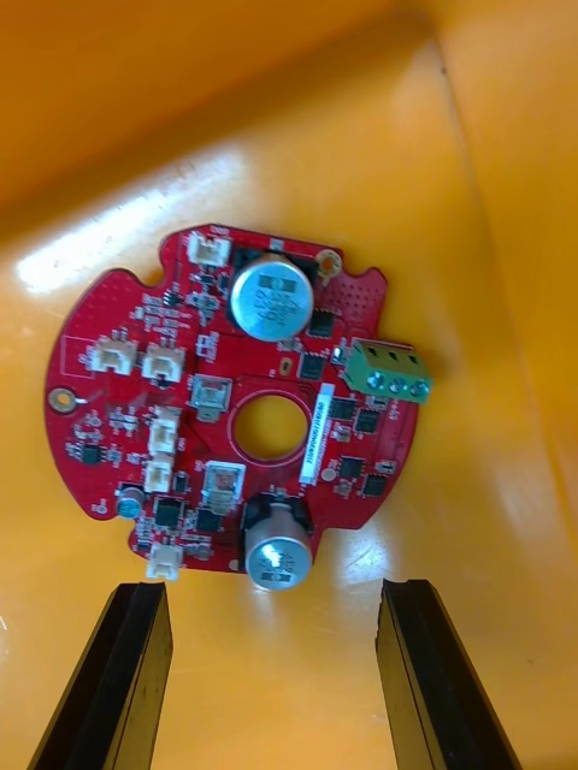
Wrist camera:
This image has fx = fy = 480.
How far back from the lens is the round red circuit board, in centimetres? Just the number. 11.2
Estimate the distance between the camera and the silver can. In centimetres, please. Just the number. 11.2
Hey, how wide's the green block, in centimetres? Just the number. 1.9
